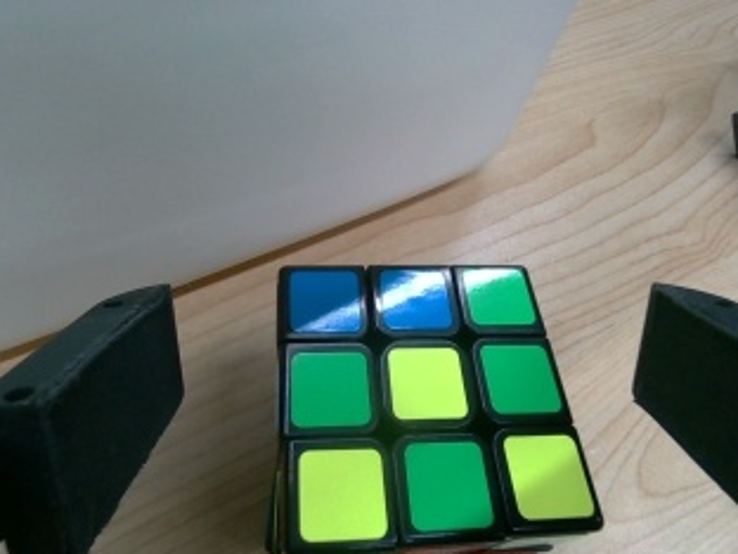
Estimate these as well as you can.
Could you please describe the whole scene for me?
A puzzle cube with blue, green and yellow-green squares on its top face sits on a light wood-grain surface, between two dark gripper jaws. A large, smooth white object with a rounded corner fills the upper left. Part of a small dark object is just visible at the right edge.
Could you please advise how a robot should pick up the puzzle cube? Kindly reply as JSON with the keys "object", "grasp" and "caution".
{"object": "puzzle cube", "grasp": "close the jaws evenly on two opposite sides", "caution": "use gentle force so the layers do not twist"}
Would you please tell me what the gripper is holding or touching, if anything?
The gripper does not appear to be holding or touching anything, as there is a gap on each side between its open jaws and the nearest object.
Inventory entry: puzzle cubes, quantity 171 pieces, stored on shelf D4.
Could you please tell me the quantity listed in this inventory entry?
The listed quantity is 171 pieces.
Tell me if the white bin at (150, 136) is beyond 8 cm from the camera. (yes/no)
Yes
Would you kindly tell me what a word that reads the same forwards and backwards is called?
A word that reads the same forwards and backwards is called a palindrome.
